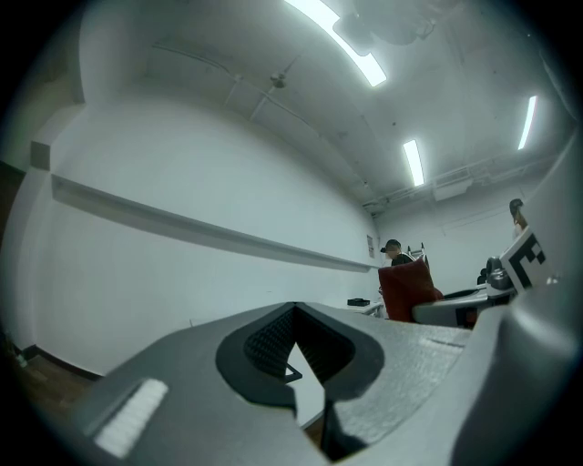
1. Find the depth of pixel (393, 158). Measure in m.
2.17
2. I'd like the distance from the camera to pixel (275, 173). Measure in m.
1.58
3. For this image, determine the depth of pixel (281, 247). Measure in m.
1.48
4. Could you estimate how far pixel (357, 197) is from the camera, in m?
3.12
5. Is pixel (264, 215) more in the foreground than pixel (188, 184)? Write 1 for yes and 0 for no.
0
